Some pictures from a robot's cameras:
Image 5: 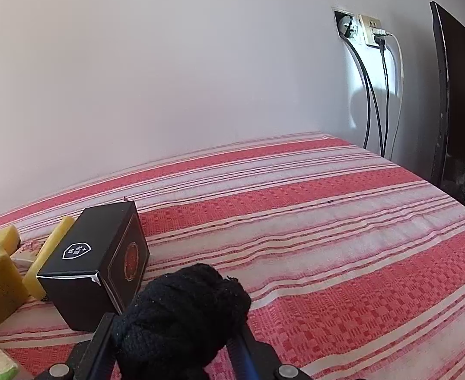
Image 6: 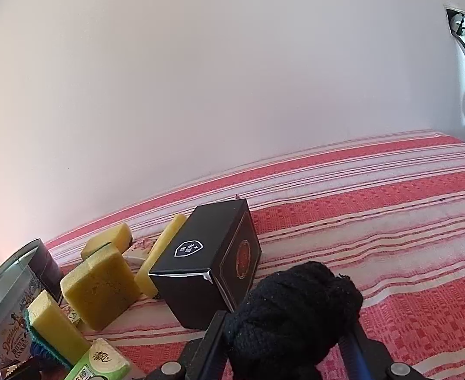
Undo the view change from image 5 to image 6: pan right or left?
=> right
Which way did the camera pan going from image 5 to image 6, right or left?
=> left
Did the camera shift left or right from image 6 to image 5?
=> right
